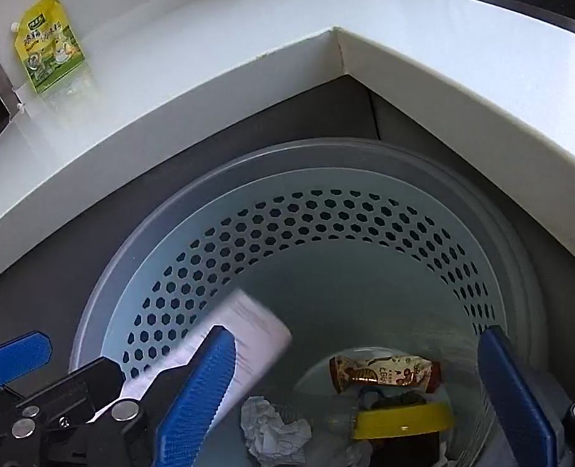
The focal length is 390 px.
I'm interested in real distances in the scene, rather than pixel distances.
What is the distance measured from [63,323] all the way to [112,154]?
0.565 feet

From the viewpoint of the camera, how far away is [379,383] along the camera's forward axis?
0.361 meters

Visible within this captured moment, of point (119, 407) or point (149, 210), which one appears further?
point (149, 210)

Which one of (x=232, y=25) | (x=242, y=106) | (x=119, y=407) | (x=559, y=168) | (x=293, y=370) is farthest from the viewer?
(x=293, y=370)

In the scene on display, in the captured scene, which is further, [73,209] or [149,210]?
[149,210]

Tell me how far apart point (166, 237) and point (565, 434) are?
10.51 inches

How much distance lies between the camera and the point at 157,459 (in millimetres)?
65

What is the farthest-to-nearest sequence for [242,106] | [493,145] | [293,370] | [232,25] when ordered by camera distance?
[293,370]
[232,25]
[242,106]
[493,145]

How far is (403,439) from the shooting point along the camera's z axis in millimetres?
309

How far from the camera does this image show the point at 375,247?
11.52 inches

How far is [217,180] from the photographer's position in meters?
0.273

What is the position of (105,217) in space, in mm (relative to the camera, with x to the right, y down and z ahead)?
(-138, -12, 267)

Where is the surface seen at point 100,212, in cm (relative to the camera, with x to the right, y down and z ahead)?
(-14.0, -1.6, 26.3)

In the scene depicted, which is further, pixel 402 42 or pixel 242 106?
pixel 242 106

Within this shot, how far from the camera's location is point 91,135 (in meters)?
0.250

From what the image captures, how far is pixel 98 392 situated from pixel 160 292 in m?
0.154

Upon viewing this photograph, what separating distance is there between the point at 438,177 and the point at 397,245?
0.296 feet

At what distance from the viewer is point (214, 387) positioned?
0.329 ft

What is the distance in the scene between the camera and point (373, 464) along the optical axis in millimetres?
301

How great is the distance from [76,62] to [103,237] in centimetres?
57.7

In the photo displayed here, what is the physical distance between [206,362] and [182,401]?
0.017m

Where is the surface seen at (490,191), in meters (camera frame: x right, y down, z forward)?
(0.101, -0.022, 0.174)

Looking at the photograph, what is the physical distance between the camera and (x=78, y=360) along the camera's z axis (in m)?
0.209
